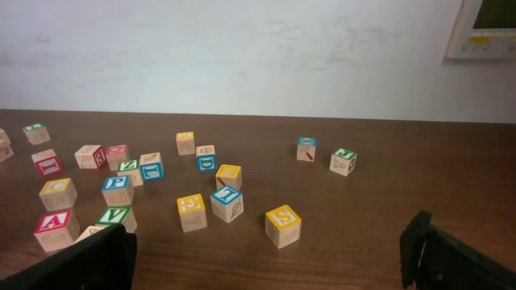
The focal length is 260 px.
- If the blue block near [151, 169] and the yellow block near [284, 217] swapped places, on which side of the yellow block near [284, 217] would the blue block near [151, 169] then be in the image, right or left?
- Right.
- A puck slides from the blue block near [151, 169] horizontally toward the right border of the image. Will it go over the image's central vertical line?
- Yes.
